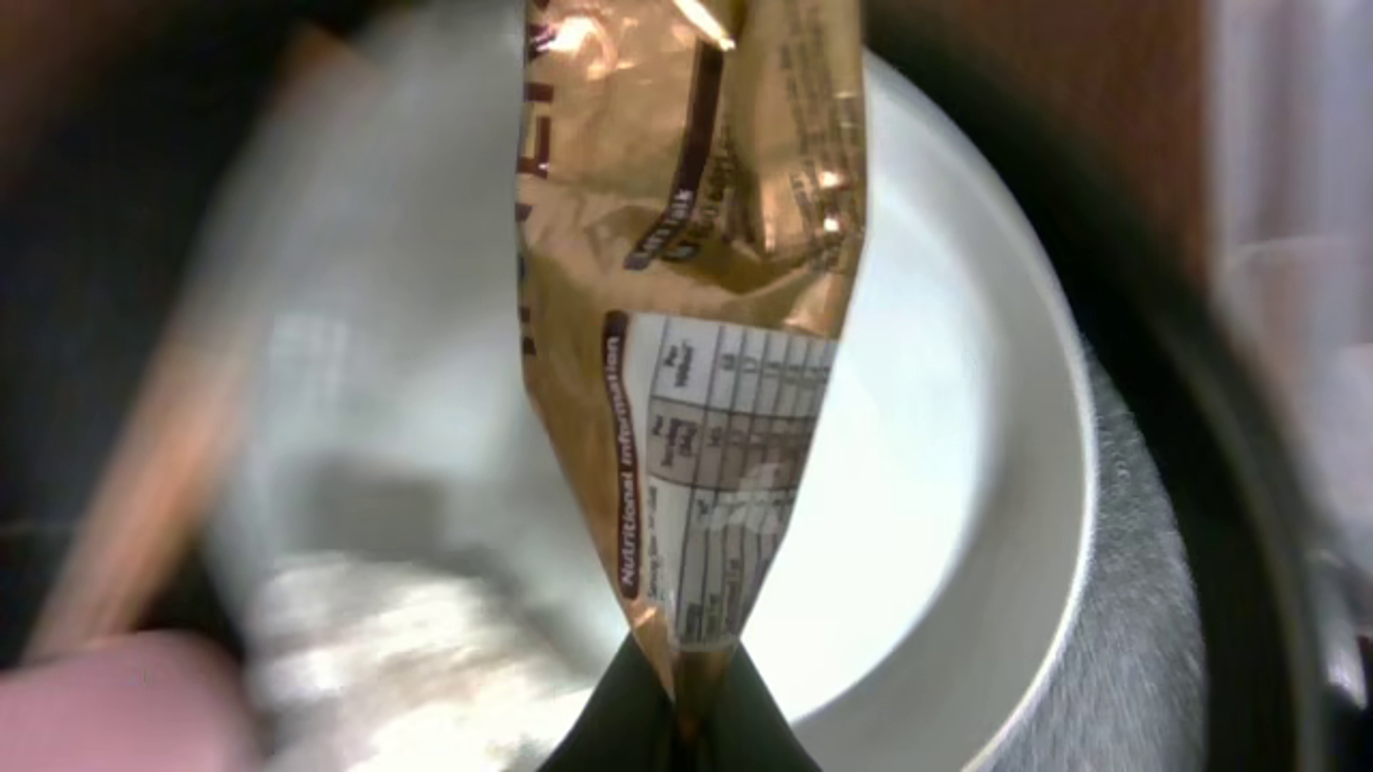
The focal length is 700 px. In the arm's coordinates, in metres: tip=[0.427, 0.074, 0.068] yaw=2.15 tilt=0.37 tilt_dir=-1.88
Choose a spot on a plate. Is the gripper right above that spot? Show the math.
Plate: at (397, 468)
Spot straight below the gripper: (748, 501)
Offset right in the image: about -0.088 m
Offset up in the image: about 0.002 m
Image right, in the arm's axes = (cos(yaw), sin(yaw)) = (cos(2.15), sin(2.15)) = (-0.547, 0.837)
Image up, in the arm's axes = (-sin(yaw), cos(yaw)) = (-0.837, -0.547)
Move = offset right * image right + offset up * image up = -0.088 * (-0.547, 0.837) + 0.002 * (-0.837, -0.547) = (0.046, -0.075) m
Goal = tip + move = (0.427, 0.074) + (0.046, -0.075) = (0.473, -0.001) m
Length of the move = sqrt(0.046^2 + (-0.075)^2) = 0.088 m
Lined up (within 0.02 m)? 0.088 >= 0.02, so no
